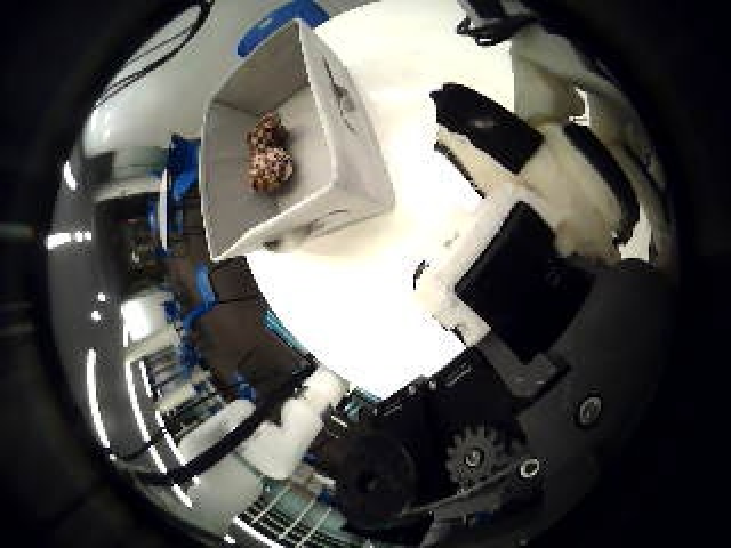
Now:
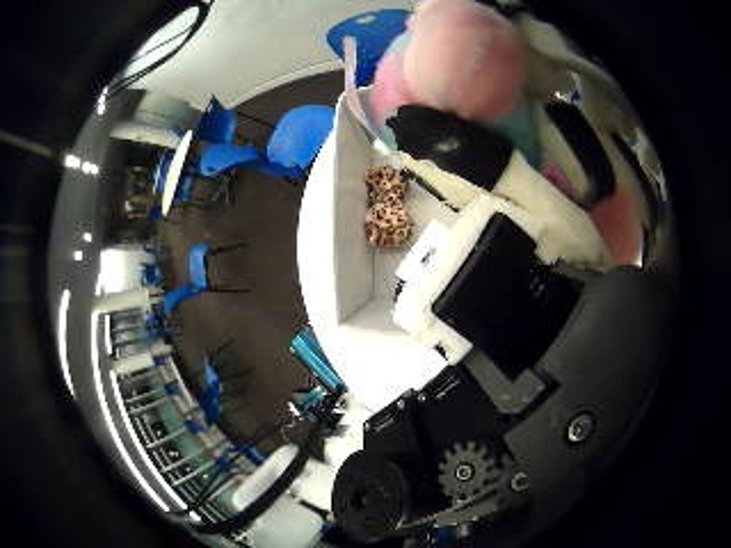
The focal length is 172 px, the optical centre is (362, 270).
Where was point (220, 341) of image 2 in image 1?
[245, 350]
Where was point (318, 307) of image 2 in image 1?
[260, 271]
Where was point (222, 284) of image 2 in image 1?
[231, 294]
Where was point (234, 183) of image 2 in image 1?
hidden
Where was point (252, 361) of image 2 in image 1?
[278, 361]
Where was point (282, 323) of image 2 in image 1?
hidden
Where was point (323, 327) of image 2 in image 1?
[268, 289]
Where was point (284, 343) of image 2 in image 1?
hidden
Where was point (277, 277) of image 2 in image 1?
hidden
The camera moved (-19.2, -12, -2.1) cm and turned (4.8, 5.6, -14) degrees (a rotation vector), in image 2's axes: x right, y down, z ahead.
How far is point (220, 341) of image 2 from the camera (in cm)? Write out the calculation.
Match in image 1: (245, 350)
Lens distortion: too large to triangulate
Depth ≈ 203.7 cm
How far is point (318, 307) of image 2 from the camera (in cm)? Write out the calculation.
Match in image 1: (260, 271)
Lens distortion: too large to triangulate
Depth ≈ 39.9 cm
